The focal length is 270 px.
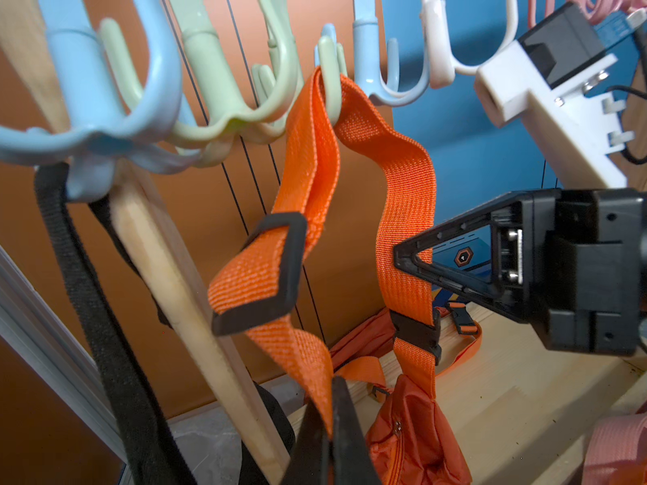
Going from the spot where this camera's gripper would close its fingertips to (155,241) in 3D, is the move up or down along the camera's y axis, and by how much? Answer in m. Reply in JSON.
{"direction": "up", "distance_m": 0.049}

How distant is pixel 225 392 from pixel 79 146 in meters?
0.16

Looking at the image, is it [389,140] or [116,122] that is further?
[389,140]

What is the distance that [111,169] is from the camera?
0.343 feet

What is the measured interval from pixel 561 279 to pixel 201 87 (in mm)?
178

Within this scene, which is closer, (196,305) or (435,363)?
(196,305)

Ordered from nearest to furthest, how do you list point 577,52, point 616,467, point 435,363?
point 577,52 → point 435,363 → point 616,467

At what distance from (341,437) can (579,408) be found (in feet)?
1.72

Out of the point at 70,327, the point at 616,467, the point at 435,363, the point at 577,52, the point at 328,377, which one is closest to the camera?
the point at 328,377

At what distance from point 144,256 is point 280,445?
21.7 cm

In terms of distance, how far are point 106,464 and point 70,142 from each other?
659mm

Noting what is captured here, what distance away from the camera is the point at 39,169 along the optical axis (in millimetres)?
103

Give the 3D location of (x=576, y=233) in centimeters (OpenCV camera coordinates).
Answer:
(11.6, -0.4, 12.0)

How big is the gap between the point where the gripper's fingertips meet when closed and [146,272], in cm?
10.4

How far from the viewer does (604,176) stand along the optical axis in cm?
13.1

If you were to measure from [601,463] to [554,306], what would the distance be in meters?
0.33

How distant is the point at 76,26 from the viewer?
9.3cm

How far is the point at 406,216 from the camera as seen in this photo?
0.608 feet

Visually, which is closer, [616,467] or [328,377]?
[328,377]

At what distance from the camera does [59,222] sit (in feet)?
0.34

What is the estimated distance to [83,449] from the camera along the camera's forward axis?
0.47 meters

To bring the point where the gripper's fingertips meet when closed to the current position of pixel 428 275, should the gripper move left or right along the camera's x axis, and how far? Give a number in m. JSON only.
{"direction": "right", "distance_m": 0.066}

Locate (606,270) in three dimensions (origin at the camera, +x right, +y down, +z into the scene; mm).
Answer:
(118, 11, 109)

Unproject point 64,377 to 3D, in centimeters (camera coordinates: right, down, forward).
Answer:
(-41.8, 20.5, 45.6)

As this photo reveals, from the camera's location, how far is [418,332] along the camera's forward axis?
7.74 inches

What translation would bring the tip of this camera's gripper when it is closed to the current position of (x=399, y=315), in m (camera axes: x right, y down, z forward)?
(0.055, 0.003, 0.108)

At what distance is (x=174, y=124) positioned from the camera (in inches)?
3.68
